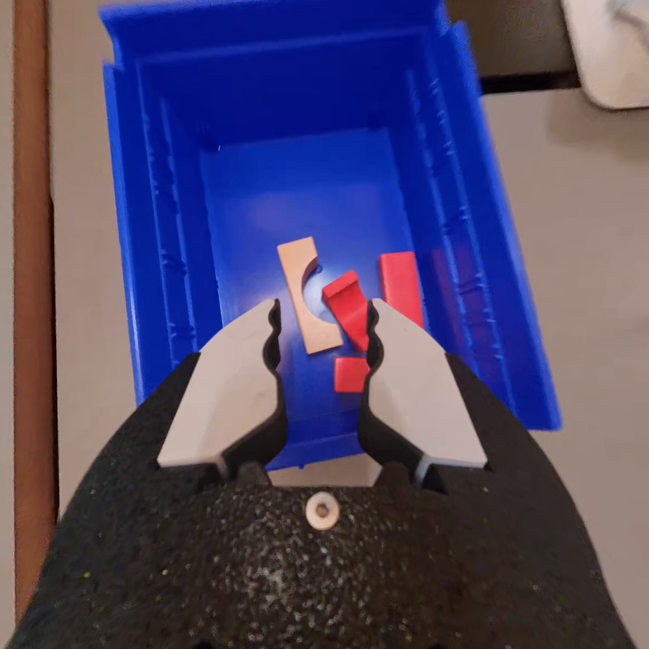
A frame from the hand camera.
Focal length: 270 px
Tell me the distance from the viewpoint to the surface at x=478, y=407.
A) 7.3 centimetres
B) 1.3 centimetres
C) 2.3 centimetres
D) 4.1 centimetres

A

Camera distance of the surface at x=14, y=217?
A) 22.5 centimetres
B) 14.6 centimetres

A

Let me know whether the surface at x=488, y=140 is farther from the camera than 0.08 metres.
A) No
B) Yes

B

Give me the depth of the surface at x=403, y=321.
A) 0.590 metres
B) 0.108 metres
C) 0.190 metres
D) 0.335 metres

B

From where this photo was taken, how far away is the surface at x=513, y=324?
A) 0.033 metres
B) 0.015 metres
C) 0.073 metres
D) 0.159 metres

D

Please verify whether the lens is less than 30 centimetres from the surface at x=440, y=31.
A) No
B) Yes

B

